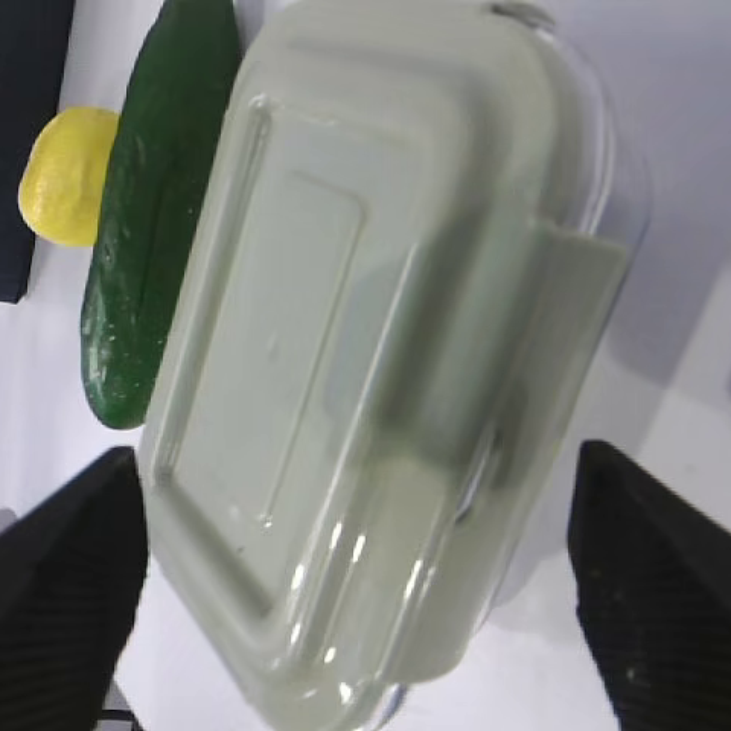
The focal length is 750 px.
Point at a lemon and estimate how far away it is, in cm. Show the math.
Pixel: (61, 186)
Edges: (52, 241), (78, 107)
Size in pixels = √((78 - 52)² + (241 - 107)²) = 136 px
Real size ≈ 6.1 cm
Distance from the camera = focal length × real size / size in pixels = 750 × 6.1 / 136 = 33.6 cm
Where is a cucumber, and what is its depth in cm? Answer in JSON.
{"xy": [186, 64], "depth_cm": 25.5}
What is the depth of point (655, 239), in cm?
15.3
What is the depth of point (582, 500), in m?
0.112
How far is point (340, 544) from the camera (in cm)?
13.0
